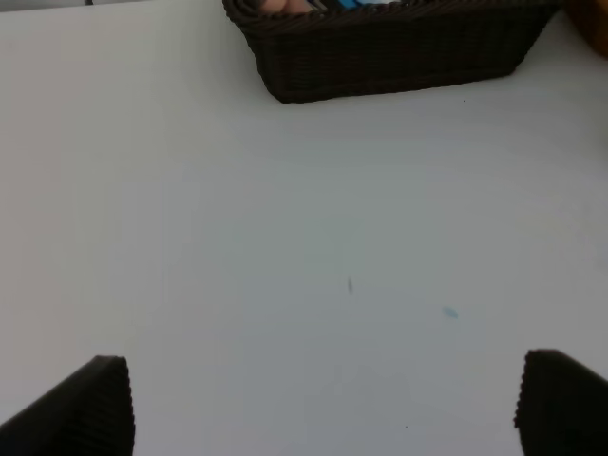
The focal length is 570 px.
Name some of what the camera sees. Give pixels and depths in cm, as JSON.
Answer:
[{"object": "dark brown basket", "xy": [390, 57], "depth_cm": 43.5}]

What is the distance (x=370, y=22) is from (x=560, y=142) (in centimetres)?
18.9

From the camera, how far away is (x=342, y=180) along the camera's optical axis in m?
0.440

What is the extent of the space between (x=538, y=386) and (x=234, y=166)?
36.5 centimetres

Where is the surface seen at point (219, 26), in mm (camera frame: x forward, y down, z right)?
(550, -194, -84)

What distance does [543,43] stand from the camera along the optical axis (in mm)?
534

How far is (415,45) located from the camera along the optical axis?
42.6cm

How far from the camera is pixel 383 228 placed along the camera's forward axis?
414mm

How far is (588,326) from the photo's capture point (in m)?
0.370

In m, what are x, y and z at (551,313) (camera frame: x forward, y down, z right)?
(0.375, 0.053, 0.156)

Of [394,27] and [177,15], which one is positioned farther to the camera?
[177,15]

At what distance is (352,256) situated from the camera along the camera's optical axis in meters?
0.401

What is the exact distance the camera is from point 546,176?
0.441 metres

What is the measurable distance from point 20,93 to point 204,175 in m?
0.188

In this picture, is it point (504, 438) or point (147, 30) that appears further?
point (147, 30)

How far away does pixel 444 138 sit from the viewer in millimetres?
464

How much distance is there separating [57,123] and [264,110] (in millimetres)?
169
